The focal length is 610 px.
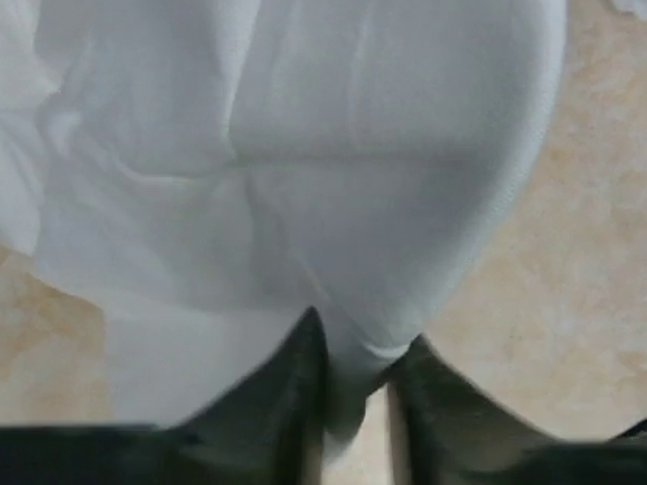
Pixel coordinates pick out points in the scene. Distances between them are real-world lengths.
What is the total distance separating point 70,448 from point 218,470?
0.037ft

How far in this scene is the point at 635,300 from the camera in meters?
0.460

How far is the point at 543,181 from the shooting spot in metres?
0.452

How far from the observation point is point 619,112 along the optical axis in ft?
1.618

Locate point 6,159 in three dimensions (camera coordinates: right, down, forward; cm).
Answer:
(-16.3, -4.3, 32.0)

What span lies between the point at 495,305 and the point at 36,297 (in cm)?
28.5

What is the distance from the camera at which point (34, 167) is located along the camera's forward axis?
321 millimetres

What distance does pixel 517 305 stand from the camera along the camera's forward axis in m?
0.422

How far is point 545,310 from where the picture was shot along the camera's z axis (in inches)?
16.91

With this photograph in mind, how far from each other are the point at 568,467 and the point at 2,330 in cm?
33.5

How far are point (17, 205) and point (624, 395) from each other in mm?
420

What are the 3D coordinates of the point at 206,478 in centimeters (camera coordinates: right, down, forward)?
(-0.8, 1.7, 4.3)

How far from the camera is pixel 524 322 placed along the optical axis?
1.383 ft

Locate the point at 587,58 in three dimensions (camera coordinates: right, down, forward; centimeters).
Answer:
(21.9, -15.4, 49.3)

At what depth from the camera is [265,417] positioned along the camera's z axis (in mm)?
84

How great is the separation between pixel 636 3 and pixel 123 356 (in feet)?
1.653

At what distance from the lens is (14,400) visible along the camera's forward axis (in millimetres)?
310
